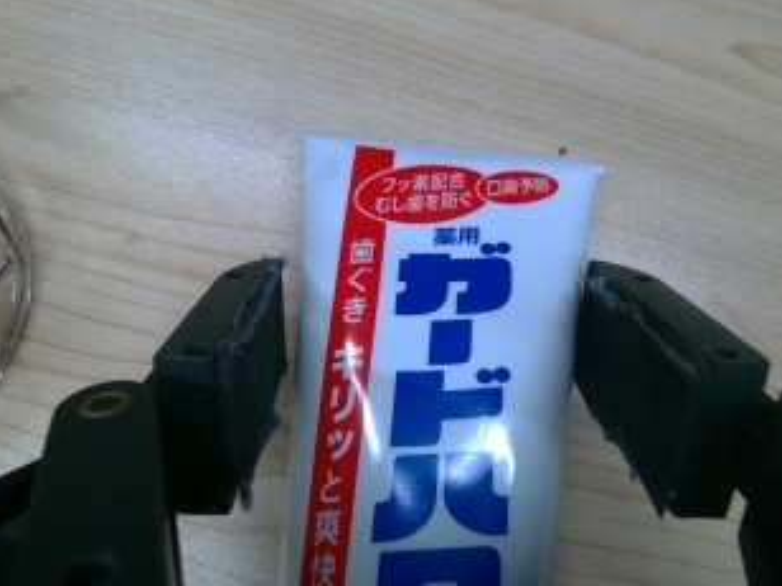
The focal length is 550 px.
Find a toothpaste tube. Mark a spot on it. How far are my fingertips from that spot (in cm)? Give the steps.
Where the fingertips would meet: at (428, 323), depth ≈ 11.2 cm
Toothpaste tube: at (448, 227), depth ≈ 10.0 cm
Ahead = object depth - fingertip depth = 10.0 - 11.2 = -1.2 cm
Right of the fingertips ≈ 0.3 cm
Down from the fingertips ≈ -1.8 cm
Distance = sqrt(ahead^2 + right^2 + down^2) = sqrt((-1.2)^2 + 0.3^2 + (-1.8)^2) = 2.2 cm
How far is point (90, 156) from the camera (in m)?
0.120
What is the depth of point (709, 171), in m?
0.126
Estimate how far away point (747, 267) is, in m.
0.122
